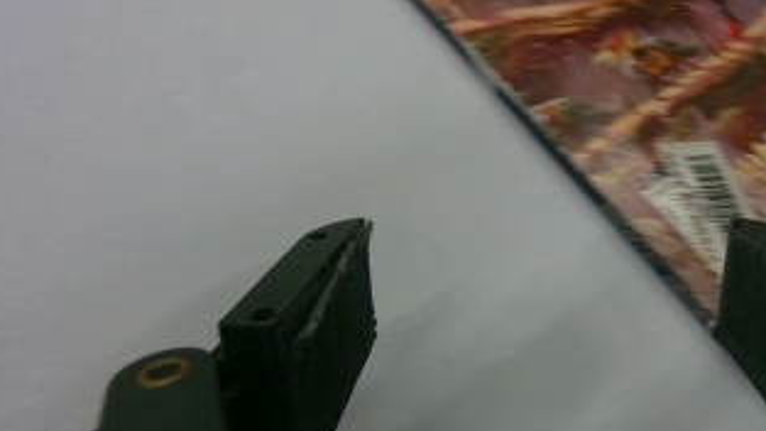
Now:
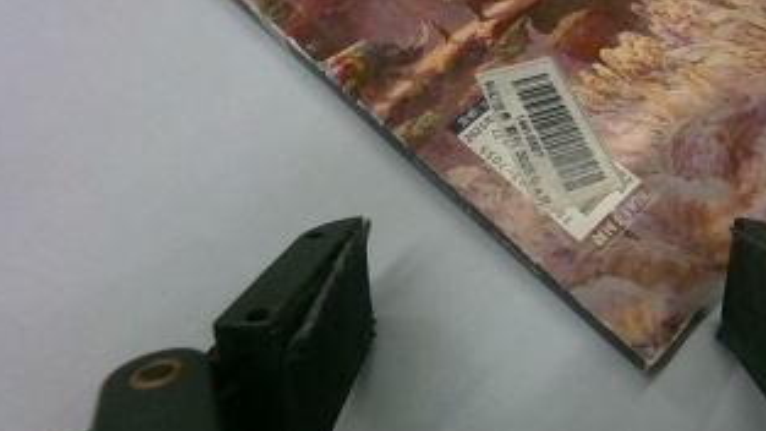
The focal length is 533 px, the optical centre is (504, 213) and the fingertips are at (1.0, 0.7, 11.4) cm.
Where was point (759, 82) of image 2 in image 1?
out of view
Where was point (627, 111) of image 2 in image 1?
out of view
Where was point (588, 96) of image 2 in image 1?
[745, 180]
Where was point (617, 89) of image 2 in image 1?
out of view
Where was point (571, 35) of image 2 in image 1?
[730, 127]
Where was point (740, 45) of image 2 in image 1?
out of view
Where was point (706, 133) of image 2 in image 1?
out of view
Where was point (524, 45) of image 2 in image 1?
[694, 127]
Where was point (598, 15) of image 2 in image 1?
[750, 114]
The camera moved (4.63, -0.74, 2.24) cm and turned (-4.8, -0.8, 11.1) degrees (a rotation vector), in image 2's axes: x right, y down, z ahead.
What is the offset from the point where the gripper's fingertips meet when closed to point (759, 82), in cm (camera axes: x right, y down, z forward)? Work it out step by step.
Match in image 1: out of view, so can't triangulate
Estimated depth: about 12.8 cm
Right of the camera = (x - centre x) * depth / focal length = (759 - 504) * 12.8 / 533 = 6.1 cm
Down from the camera = (y - centre y) * depth / focal length = (82 - 213) * 12.8 / 533 = -3.1 cm
Offset = (right, down, depth) - fingertips = (6.1, -3.1, 12.8) - (1.0, 0.7, 11.4) = (5.1, -3.8, 1.4) cm
Between the fingers? no
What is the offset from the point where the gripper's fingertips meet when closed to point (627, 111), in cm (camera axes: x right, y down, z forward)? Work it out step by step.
Match in image 1: out of view, so can't triangulate
Estimated depth: about 12.2 cm
Right of the camera = (x - centre x) * depth / focal length = (627 - 504) * 12.2 / 533 = 2.8 cm
Down from the camera = (y - centre y) * depth / focal length = (111 - 213) * 12.2 / 533 = -2.3 cm
Offset = (right, down, depth) - fingertips = (2.8, -2.3, 12.2) - (1.0, 0.7, 11.4) = (1.8, -3.0, 0.8) cm
Between the fingers? no
